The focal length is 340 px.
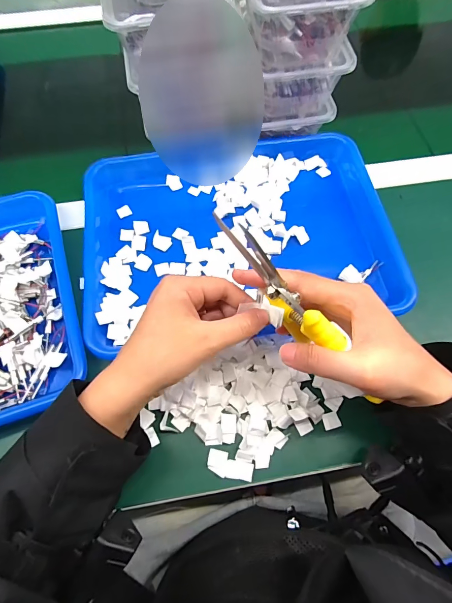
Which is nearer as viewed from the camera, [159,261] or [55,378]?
[55,378]

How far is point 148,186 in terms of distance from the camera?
41.7cm

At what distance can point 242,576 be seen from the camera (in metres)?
0.330

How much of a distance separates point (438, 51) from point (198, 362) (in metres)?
1.295

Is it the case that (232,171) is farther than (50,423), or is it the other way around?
(232,171)

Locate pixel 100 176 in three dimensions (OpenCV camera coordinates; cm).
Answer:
(-14.9, -14.8, 39.9)

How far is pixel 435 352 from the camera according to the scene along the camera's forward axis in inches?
10.39

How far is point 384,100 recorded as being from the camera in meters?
1.199

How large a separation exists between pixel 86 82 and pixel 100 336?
1.338 ft

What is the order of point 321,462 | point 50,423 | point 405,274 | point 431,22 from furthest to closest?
point 431,22 → point 405,274 → point 321,462 → point 50,423

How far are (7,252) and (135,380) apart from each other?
0.813ft

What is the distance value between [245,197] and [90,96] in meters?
0.292

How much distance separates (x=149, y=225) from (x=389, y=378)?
299 mm

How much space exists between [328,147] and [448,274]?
210 mm

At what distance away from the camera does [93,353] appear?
31.3 cm

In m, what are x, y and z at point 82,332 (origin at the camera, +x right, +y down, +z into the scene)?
(-0.137, 0.030, 0.323)

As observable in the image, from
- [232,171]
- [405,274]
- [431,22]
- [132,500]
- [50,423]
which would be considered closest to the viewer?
[50,423]

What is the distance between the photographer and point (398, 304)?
337 mm

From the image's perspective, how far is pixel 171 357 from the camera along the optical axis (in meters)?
0.230

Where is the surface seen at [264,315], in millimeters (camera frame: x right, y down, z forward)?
(29, 11, 255)

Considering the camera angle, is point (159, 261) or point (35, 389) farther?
point (159, 261)

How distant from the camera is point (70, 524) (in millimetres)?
226

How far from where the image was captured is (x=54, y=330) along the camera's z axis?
34.1cm
